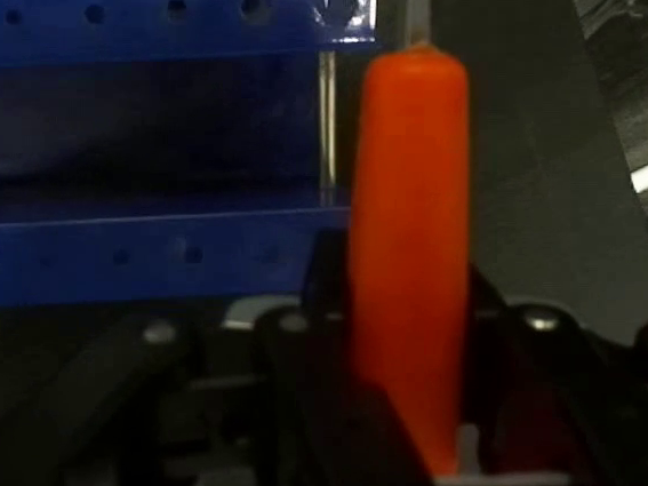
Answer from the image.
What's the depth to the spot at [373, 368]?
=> About 13.7 cm
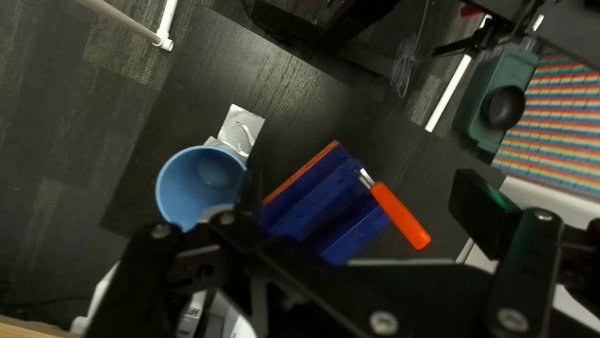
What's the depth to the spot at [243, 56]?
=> About 57.1 cm
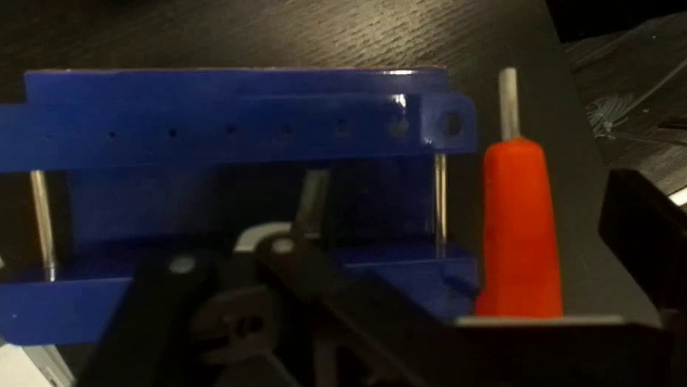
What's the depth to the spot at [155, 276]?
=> About 10.6 cm
